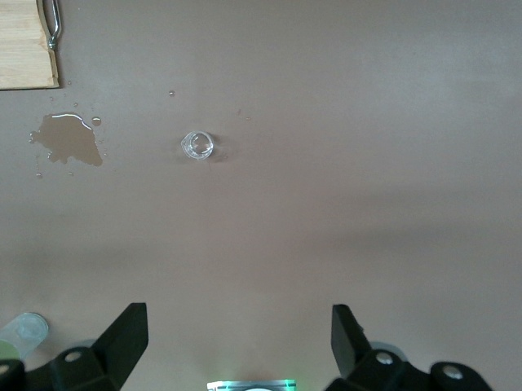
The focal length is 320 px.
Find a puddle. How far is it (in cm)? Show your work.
Pixel: (64, 133)
Endpoints: (31, 135), (95, 140)
Size in pixels = √((95 − 31)² + (140 − 135)²) = 64 px
Actual size ≈ 11.5 cm
Distance = focal length × actual size ÷ size in pixels = 320 × 11.5 ÷ 64 = 57.5 cm
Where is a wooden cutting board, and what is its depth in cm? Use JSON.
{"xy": [28, 63], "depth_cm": 52.4}
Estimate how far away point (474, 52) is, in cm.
55.2
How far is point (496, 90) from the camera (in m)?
0.567
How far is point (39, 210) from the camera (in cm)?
60.1
